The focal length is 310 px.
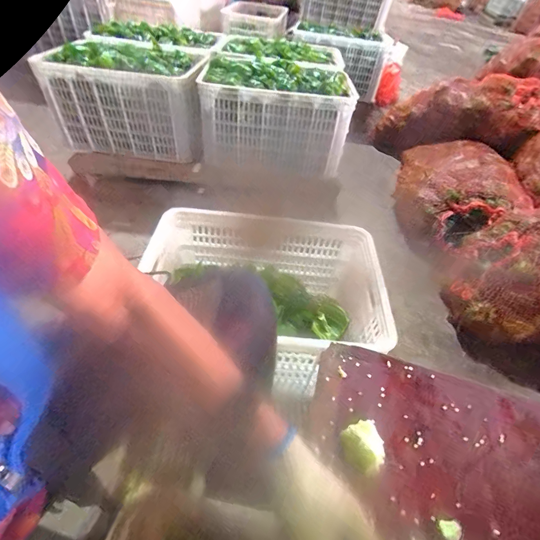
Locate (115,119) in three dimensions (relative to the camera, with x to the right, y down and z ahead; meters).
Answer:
(-0.528, -0.512, 1.070)

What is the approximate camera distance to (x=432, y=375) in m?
0.459

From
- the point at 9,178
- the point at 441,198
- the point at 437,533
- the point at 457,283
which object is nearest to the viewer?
the point at 9,178

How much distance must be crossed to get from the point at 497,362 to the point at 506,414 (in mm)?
562

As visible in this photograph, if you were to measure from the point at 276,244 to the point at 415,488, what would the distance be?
60.5 centimetres

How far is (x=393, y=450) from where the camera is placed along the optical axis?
38.9 cm

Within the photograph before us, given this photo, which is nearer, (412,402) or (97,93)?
(412,402)

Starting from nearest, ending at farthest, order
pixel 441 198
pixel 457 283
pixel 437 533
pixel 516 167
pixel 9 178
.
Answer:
pixel 9 178
pixel 437 533
pixel 457 283
pixel 441 198
pixel 516 167

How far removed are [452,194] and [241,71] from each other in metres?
0.831

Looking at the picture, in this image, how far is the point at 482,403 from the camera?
0.433m

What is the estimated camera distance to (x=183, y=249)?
865 millimetres

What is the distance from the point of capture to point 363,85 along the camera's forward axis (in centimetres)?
165.4

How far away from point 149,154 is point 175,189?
0.147 meters

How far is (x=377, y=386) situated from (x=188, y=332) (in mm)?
284

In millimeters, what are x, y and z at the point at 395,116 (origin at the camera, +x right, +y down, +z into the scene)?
(688, -835, 1714)

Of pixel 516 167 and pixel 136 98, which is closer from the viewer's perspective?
pixel 136 98

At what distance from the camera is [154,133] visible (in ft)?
3.567

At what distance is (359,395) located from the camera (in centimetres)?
43.1

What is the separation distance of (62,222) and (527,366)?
107.5cm

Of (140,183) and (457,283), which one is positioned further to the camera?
(140,183)

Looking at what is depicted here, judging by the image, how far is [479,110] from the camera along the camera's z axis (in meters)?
1.349

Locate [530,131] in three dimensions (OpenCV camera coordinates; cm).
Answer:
(114.1, -60.4, 137.3)

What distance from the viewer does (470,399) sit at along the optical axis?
1.429 feet
